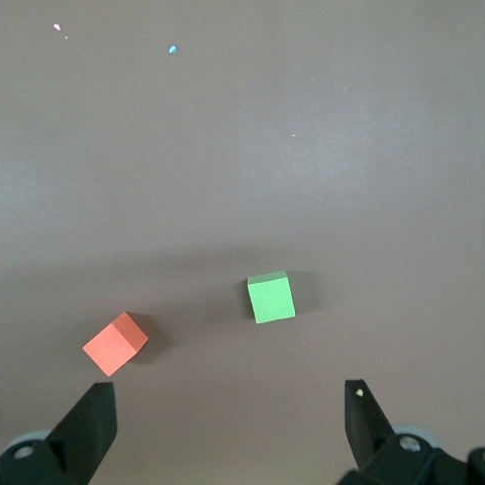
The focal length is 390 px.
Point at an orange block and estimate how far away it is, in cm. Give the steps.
Pixel: (118, 343)
Endpoints: (104, 329), (130, 359)
Size in the image = sqrt((130 - 104)^2 + (359 - 329)^2) = 40 px
Actual size: about 5.8 cm
Depth = focal length * actual size / size in the image = 390 * 5.8 / 40 = 56.5 cm
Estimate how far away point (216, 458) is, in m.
0.661
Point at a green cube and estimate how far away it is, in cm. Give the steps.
Pixel: (271, 297)
Endpoints: (251, 301), (291, 293)
Size in the image = sqrt((291 - 251)^2 + (301 - 293)^2) = 41 px
Actual size: about 5.8 cm
Depth = focal length * actual size / size in the image = 390 * 5.8 / 41 = 55.2 cm
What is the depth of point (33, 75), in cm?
59.0
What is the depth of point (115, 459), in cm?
66.4
